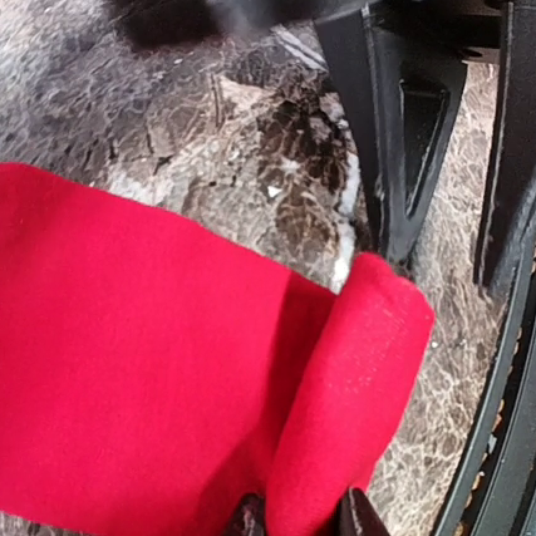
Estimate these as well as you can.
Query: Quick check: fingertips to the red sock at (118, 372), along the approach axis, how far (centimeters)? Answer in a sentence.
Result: Moving straight along its axis, the tool tip reaches the level of the red sock at (118, 372) after 1.4 cm.
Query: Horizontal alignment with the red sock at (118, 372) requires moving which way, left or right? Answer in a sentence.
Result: Measured against the claw, the red sock at (118, 372) lies left.
